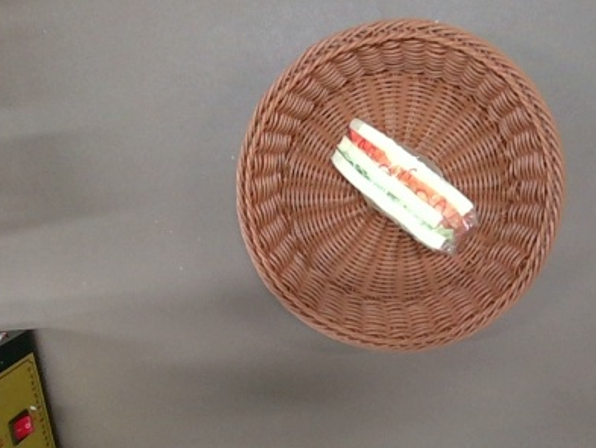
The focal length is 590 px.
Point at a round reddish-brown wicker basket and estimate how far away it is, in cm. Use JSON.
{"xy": [299, 224], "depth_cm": 57.8}
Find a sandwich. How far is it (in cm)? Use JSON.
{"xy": [404, 186], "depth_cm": 48.4}
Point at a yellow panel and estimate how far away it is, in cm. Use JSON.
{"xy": [17, 438], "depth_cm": 58.0}
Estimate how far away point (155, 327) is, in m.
0.623
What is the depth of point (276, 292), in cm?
55.1
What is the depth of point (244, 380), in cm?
63.6
